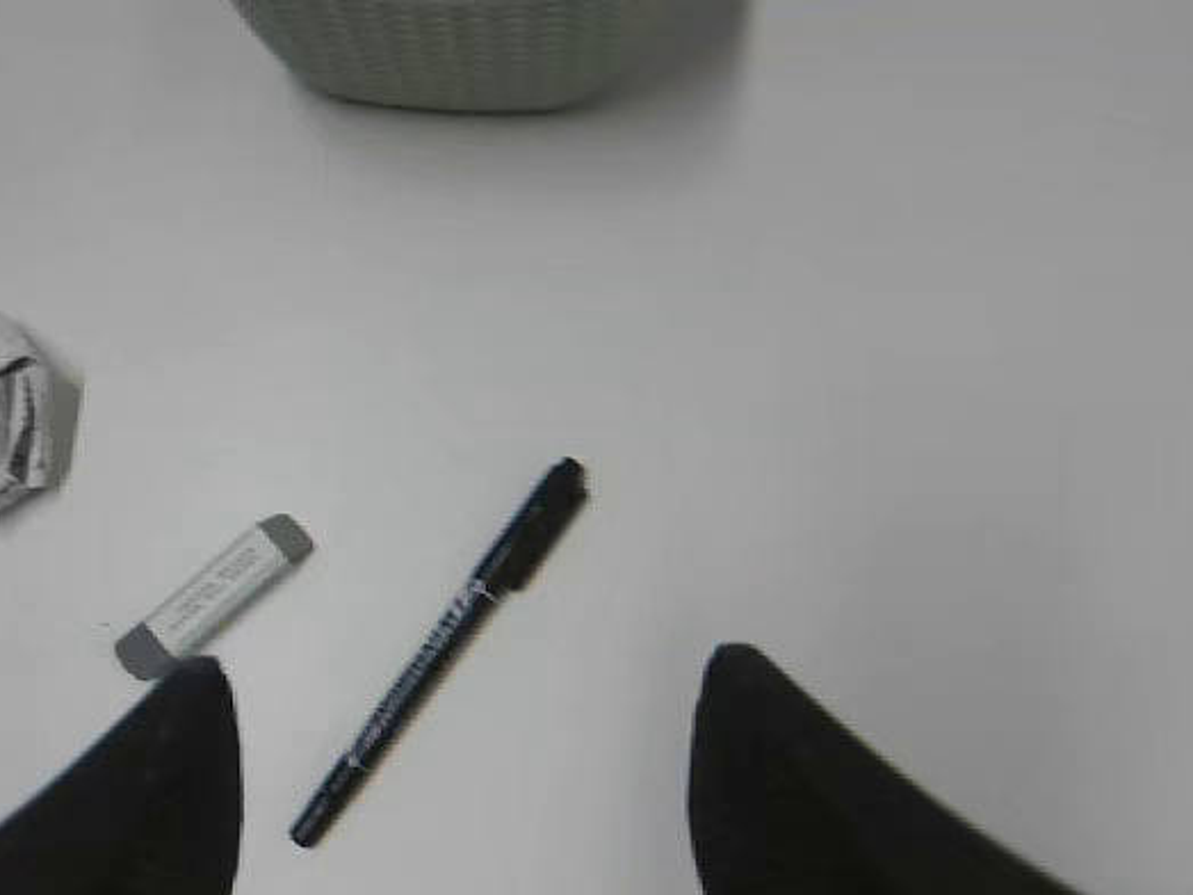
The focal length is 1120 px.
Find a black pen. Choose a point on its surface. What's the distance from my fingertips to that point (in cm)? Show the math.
Where the fingertips would meet: pixel (468, 740), depth ~ 12.1 cm
Black pen: pixel (553, 503), depth ~ 33.5 cm
Forward = object depth - fingertip depth = 33.5 - 12.1 = 21.4 cm
Right of the fingertips ~ 2.3 cm
Down from the fingertips ~ -2.6 cm
Total distance = sqrt(forward**2 + right**2 + down**2) = sqrt(21.4**2 + 2.3**2 + (-2.6)**2) = 21.7 cm
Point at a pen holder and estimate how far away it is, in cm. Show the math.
Location: (432, 55)
Opposite edges: (279, 55), (632, 55)
Span in pixels = 632 - 279 = 353 px
Real span ~ 11.1 cm
Distance from the camera = focal length * real span / span in pixels = 1120 * 11.1 / 353 = 35.2 cm
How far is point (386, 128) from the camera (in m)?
0.379
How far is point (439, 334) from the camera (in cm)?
36.0
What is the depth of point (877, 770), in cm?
9.2
